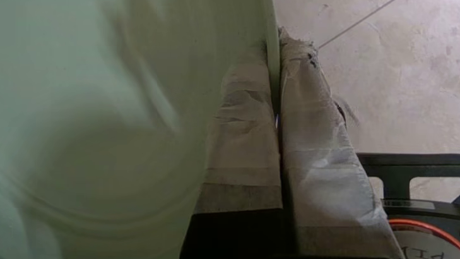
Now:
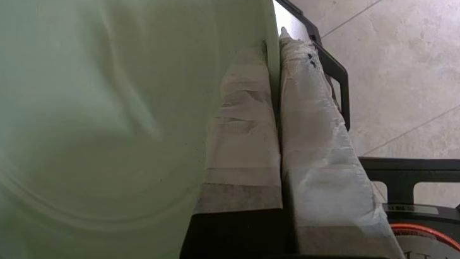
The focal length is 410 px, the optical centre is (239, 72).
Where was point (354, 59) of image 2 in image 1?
[354, 84]
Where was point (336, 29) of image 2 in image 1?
[328, 42]
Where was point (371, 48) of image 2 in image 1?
[377, 68]
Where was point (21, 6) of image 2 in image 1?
out of view
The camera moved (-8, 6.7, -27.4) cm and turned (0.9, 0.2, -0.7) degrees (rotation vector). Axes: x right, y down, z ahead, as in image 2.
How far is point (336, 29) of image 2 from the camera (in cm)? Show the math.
Match in image 1: (328, 42)
Lens distortion: small
Without the rotation = (328, 42) rotated by (-0.9, -0.2, 0.7) degrees = (327, 50)
Disparity in y = 50 − 29 = 21 px
Pixels from centre = 50 − 72 = -22 px
Depth = (focal length × move down − pixels from centre × move ahead) ÷ disparity = (410 × 6.7 − (-22) × (-27.4)) ÷ 21 = (2747 − 602.8) ÷ 21 = 2144.2 ÷ 21 = 102.1 cm
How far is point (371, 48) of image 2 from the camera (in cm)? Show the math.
Match in image 1: (377, 68)
Lens distortion: small
Without the rotation = (377, 68) rotated by (-0.9, -0.2, 0.7) degrees = (375, 76)
Disparity in y = 76 − 48 = 28 px
Pixels from centre = 76 − 72 = 4 px
Depth = (focal length × move down − pixels from centre × move ahead) ÷ disparity = (410 × 6.7 − 4 × (-27.4)) ÷ 28 = (2747 − (-109.6)) ÷ 28 = 2856.6 ÷ 28 = 102.0 cm
